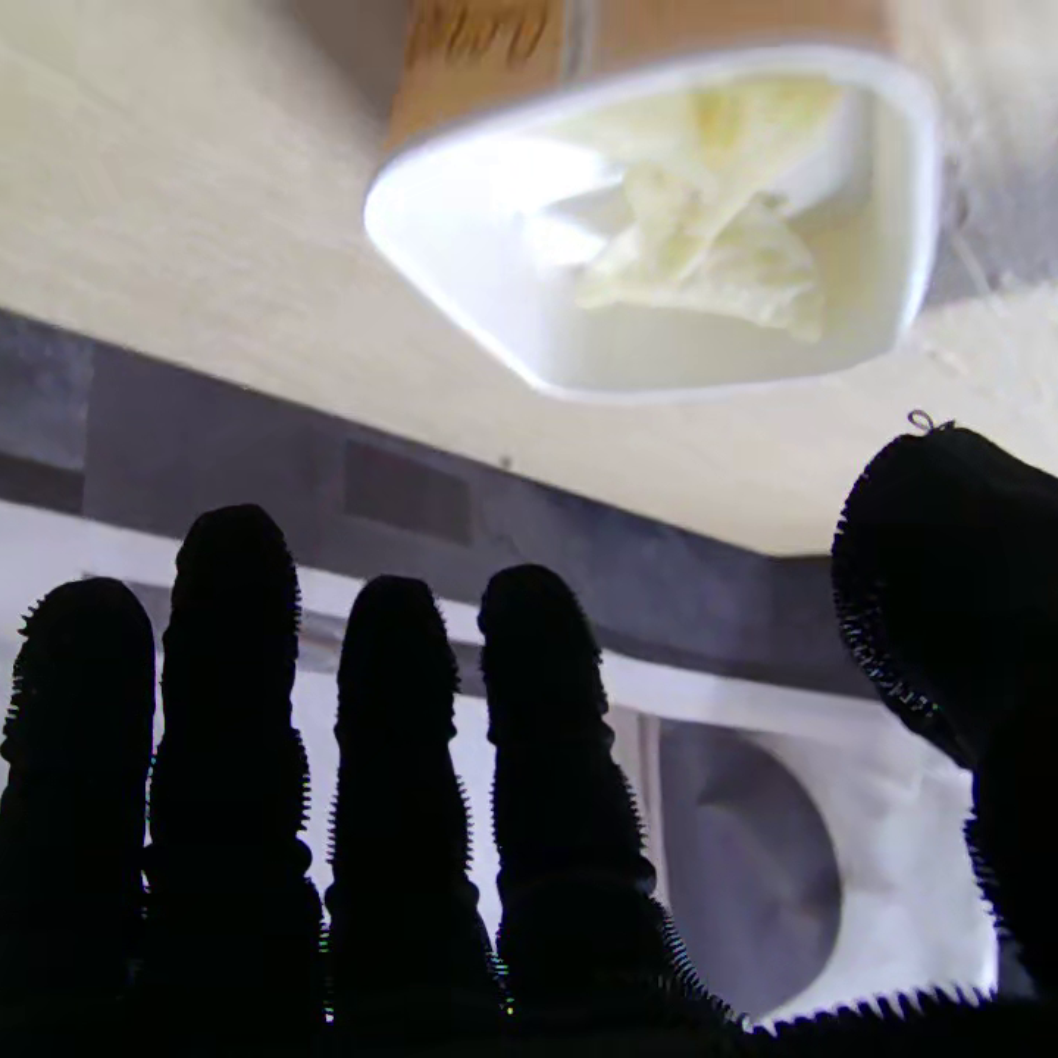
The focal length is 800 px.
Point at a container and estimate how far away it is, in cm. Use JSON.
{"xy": [481, 193], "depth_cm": 24.6}
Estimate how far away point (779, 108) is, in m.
0.212
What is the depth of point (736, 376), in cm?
28.1
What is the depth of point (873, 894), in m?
0.989
